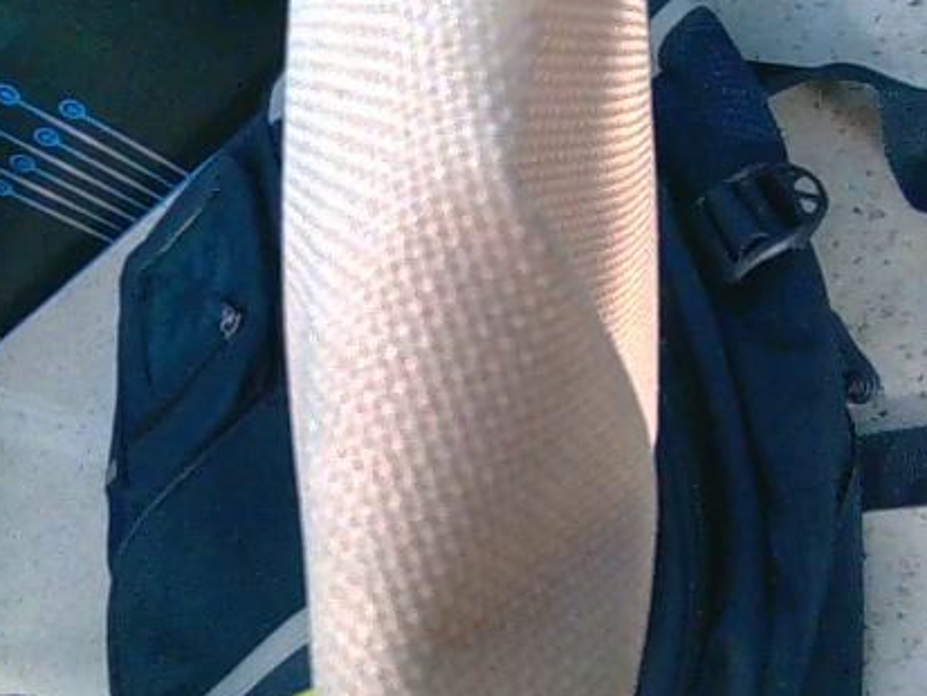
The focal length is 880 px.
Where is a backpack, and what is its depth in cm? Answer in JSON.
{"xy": [753, 663], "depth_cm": 20.9}
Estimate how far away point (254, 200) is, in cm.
41.8
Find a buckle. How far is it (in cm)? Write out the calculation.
Position in the image: (757, 214)
Endpoints: (701, 248), (818, 182)
Apparent size = sqrt((818 - 701)**2 + (248 - 182)**2) = 134 px
True size ~ 4.1 cm
Depth = focal length * true size / apparent size = 880 * 4.1 / 134 = 26.9 cm
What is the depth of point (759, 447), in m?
0.23
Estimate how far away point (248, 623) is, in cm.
30.1
